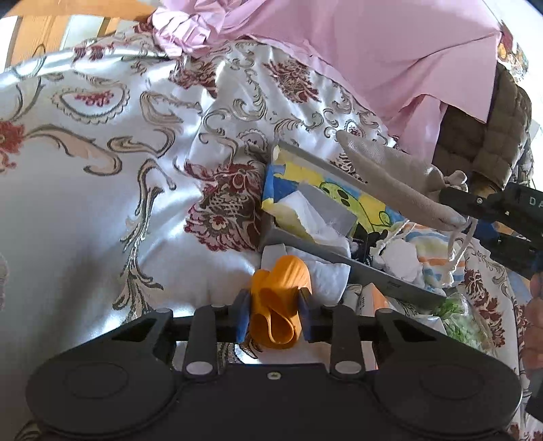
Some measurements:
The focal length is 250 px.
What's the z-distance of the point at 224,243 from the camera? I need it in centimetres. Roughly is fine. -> 22 centimetres or so.
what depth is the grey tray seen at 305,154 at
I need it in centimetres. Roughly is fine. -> Maybe 43 centimetres.
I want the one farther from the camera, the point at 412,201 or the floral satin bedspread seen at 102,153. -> Farther: the point at 412,201
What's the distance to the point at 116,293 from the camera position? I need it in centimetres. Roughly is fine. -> I'd estimate 12 centimetres.
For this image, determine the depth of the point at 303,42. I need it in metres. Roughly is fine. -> About 0.65 metres.
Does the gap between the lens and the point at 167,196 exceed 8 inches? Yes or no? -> no
